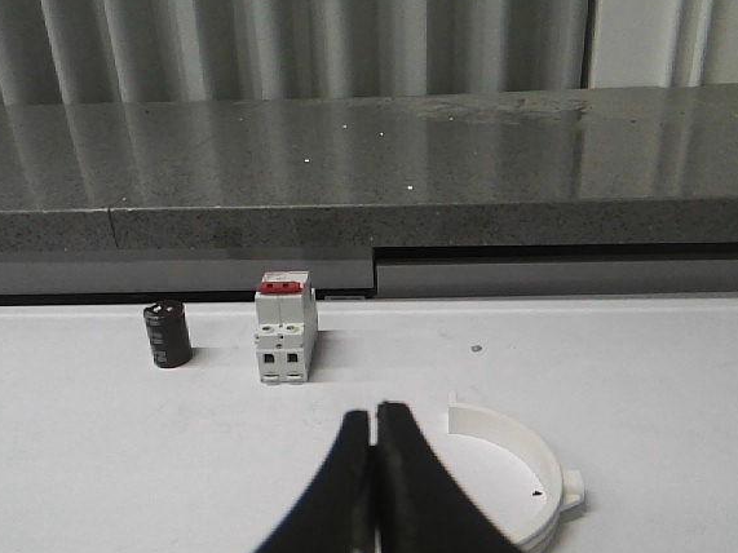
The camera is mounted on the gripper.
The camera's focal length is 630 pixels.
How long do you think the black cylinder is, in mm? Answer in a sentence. Taking its longest dimension, the black cylinder measures about 53mm.
